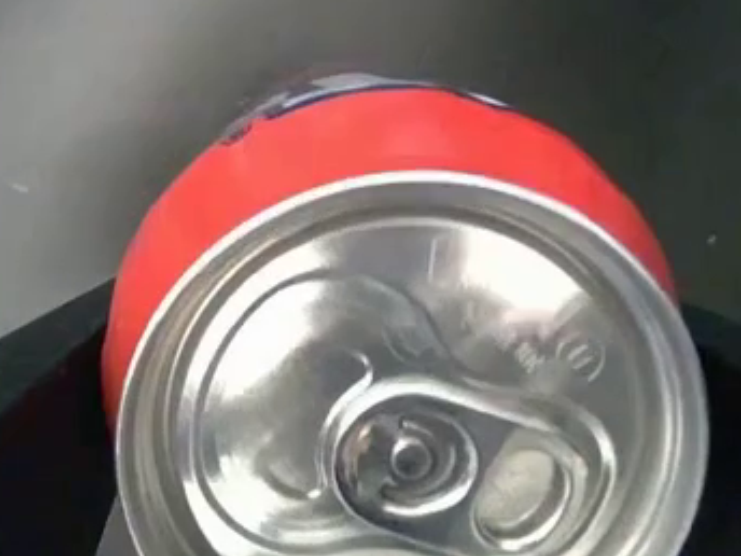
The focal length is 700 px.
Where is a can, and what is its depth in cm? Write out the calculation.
Location: (334, 244)
Opposite edges: (110, 321), (679, 319)
Size in pixels = sqrt((679 - 110)^2 + (321 - 319)^2) = 569 px
Physical size ≈ 6.0 cm
Distance = focal length * physical size / size in pixels = 700 * 6.0 / 569 = 7.4 cm
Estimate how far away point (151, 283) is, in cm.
7.7
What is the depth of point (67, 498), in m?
0.079
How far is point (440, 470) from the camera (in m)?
0.075
